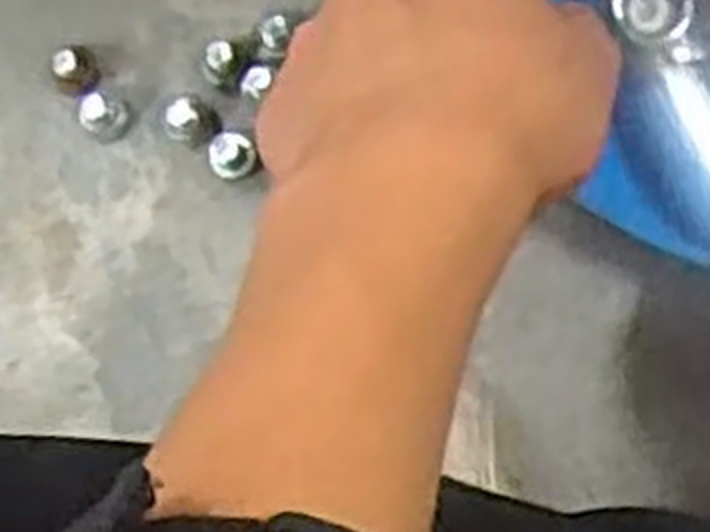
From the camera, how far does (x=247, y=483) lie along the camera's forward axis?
0.224 metres

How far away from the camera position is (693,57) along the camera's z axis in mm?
412

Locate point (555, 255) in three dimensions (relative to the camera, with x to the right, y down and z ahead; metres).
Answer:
(0.058, -0.003, 0.443)

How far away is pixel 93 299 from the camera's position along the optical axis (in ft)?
1.481

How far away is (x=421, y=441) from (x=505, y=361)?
18.9cm

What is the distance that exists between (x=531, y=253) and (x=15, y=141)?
0.516 ft

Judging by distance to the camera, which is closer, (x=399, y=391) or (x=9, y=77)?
(x=399, y=391)

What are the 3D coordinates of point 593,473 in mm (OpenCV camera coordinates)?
(67, 59, 430)

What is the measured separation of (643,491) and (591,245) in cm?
7.2

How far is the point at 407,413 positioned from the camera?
0.817 feet

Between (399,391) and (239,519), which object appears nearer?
(239,519)

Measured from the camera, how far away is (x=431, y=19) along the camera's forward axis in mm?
321

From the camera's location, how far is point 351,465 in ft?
0.762

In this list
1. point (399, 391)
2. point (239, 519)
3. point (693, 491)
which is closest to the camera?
point (239, 519)

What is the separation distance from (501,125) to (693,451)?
17.4 cm

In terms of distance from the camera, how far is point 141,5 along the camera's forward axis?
1.509ft

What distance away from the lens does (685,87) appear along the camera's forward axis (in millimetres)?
411

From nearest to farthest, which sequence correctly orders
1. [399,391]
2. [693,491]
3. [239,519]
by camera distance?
1. [239,519]
2. [399,391]
3. [693,491]

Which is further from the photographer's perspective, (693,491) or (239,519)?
(693,491)

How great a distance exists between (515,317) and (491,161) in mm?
162

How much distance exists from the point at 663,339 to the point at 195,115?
0.149 meters

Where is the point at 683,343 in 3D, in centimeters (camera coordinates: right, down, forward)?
(9.4, 2.2, 43.8)

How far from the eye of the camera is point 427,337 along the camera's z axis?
0.258 meters
